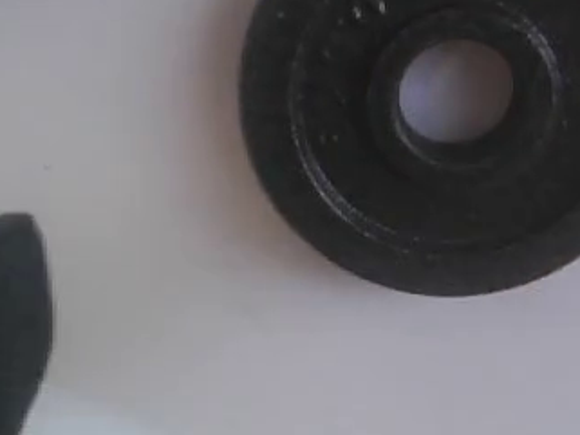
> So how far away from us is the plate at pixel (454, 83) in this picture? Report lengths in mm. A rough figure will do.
196 millimetres
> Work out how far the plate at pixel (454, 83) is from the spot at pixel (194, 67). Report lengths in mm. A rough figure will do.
58 millimetres
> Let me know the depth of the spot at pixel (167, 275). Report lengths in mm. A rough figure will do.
214 millimetres
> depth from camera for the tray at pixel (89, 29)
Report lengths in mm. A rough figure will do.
197 millimetres
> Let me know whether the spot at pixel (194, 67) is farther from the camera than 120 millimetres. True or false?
True
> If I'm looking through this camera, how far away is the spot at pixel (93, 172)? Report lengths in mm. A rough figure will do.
208 millimetres
